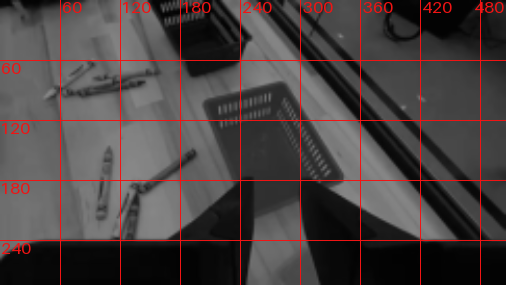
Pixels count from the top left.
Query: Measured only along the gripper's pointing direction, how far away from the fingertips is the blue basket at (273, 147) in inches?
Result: 9.1
